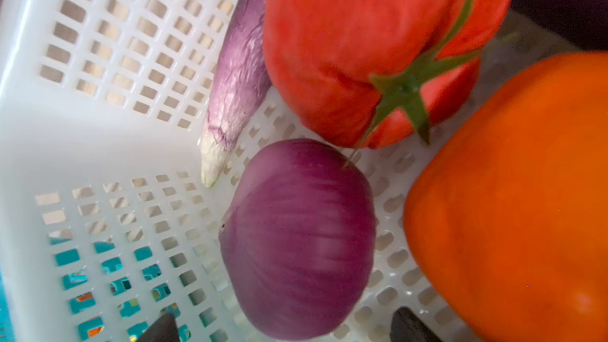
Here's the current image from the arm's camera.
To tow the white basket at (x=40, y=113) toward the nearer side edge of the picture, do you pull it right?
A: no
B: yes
A
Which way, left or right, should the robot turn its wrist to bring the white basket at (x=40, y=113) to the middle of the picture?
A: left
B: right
A
